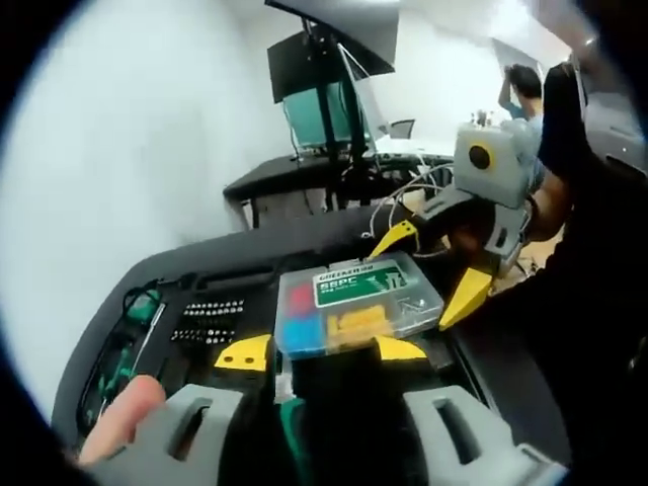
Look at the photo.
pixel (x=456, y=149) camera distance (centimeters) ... 16.2
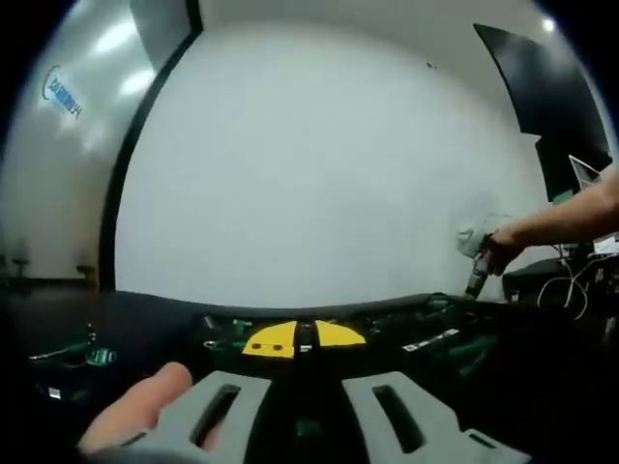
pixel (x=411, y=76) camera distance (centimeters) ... 89.8
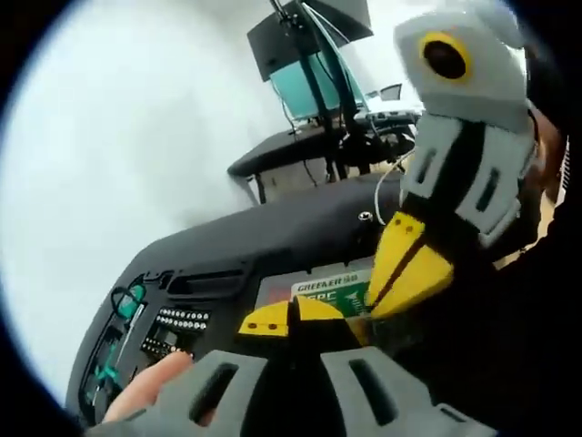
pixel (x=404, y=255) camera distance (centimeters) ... 8.5
